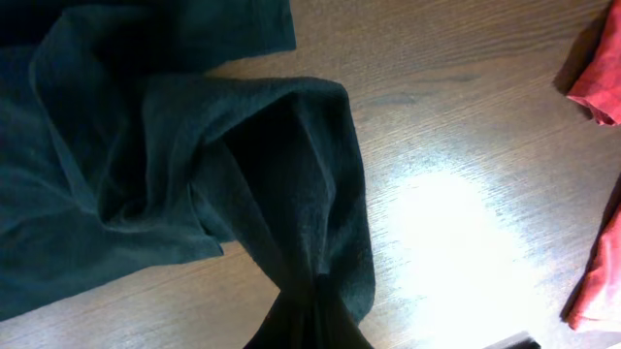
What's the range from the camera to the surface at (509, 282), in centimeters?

33.2 cm

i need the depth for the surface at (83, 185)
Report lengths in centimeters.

23.1 cm

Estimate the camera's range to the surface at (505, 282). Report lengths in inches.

13.0 in

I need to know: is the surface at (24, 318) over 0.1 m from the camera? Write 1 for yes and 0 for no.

1

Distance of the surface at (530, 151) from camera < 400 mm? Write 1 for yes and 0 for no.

1

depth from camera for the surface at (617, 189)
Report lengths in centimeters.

31.9 cm

